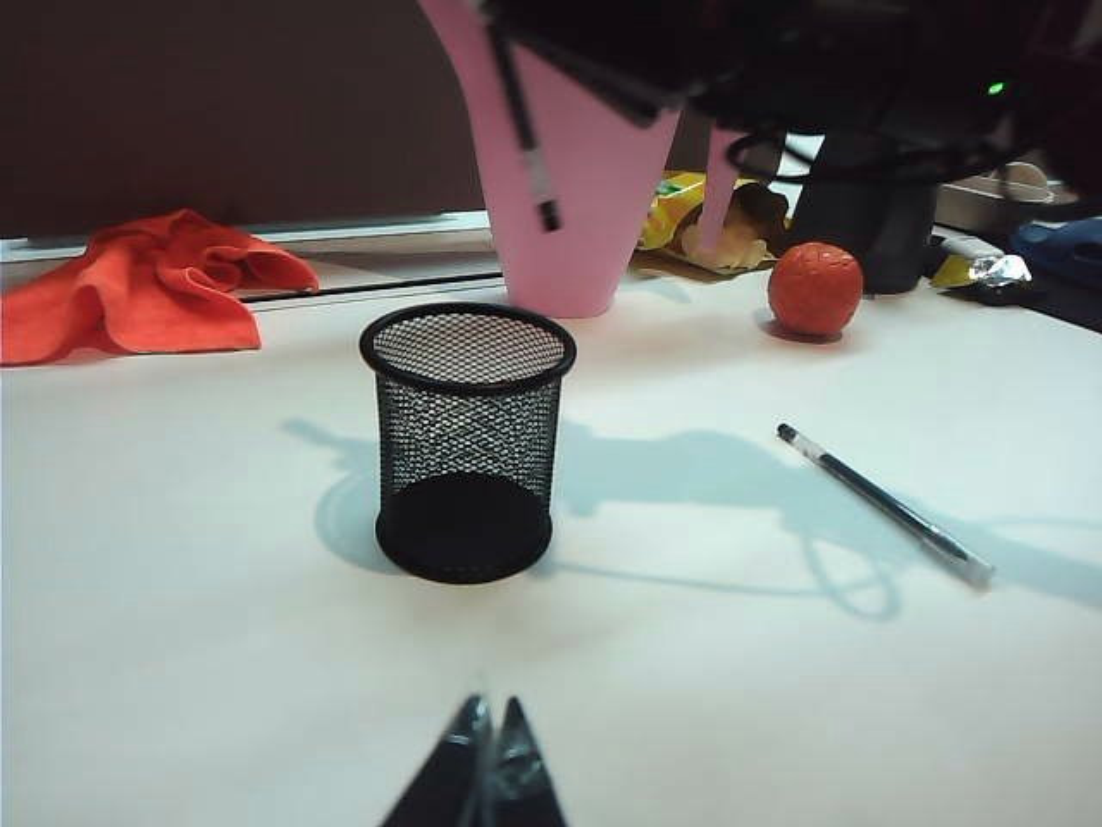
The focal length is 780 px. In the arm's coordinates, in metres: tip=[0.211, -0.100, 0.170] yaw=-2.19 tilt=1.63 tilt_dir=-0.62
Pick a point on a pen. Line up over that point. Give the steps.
Pen: at (970, 567)
Where the gripper would land: below the image
Gap right in the image ≈ 0.210 m
Gap up in the image ≈ 0.245 m
Image right, in the arm's axes = (cos(yaw), sin(yaw)) = (cos(-2.19), sin(-2.19)) = (-0.580, -0.814)
Image up, in the arm's axes = (-sin(yaw), cos(yaw)) = (0.814, -0.580)
Move = gap right × image right + gap up × image up = 0.210 × (-0.580, -0.814) + 0.245 × (0.814, -0.580) = (0.078, -0.313) m
Goal = tip + move = (0.211, -0.100) + (0.078, -0.313) = (0.289, -0.413) m
Distance to move = √(0.078² + (-0.313)²) = 0.323 m
Lined up already (within 0.02 m)? 0.323 ≥ 0.02, so no
